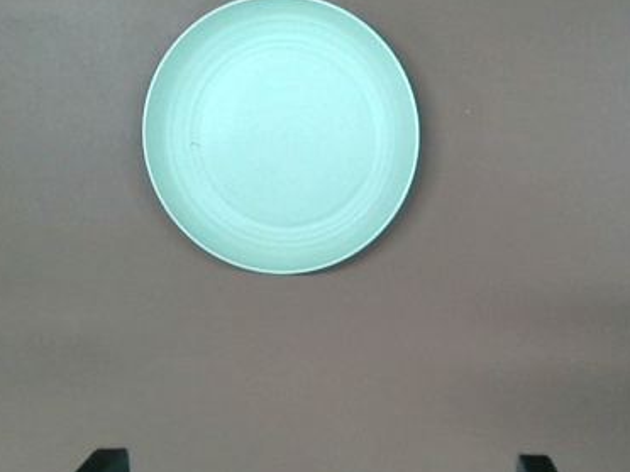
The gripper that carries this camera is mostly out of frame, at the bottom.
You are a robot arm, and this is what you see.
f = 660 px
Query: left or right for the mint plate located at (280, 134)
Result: That's left.
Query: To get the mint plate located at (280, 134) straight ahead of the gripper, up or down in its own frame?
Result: It's up.
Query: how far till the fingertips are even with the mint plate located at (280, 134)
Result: 15.7 in.
